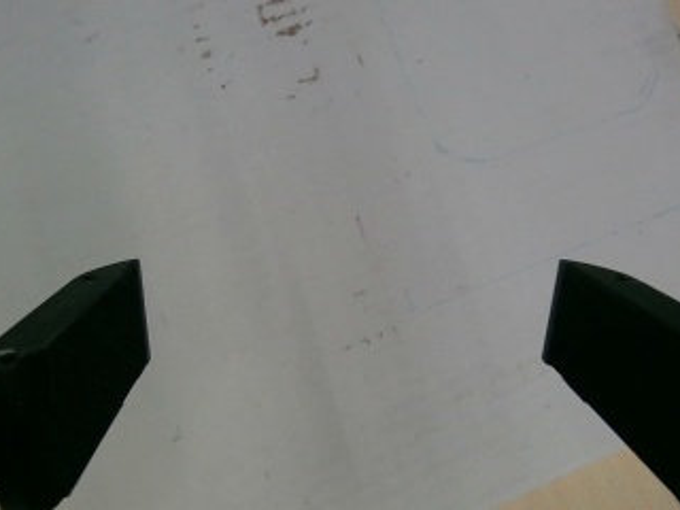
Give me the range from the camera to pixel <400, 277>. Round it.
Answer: 28 centimeters
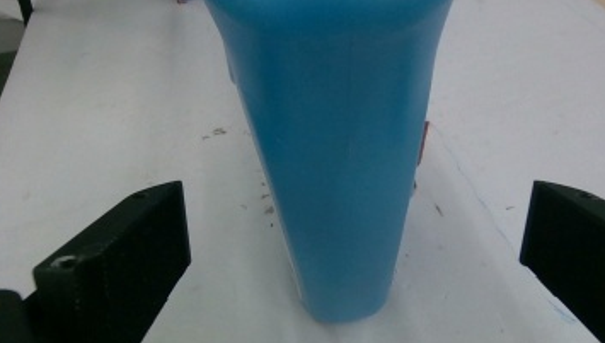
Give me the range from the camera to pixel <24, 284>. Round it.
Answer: 20 centimeters
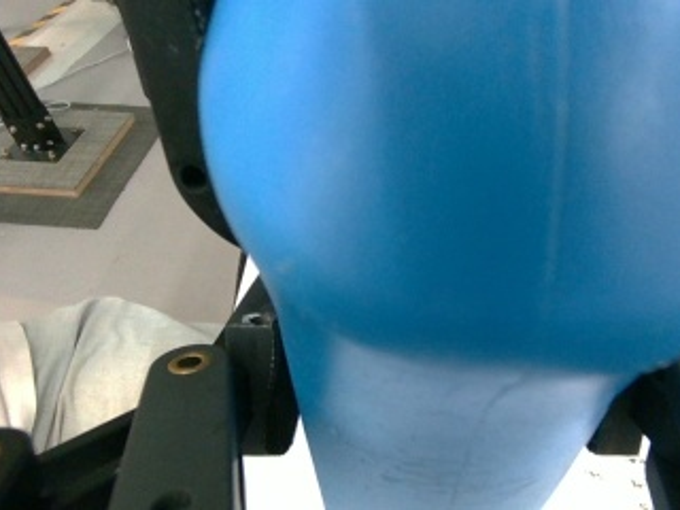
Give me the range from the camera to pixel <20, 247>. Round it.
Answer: 130 centimeters
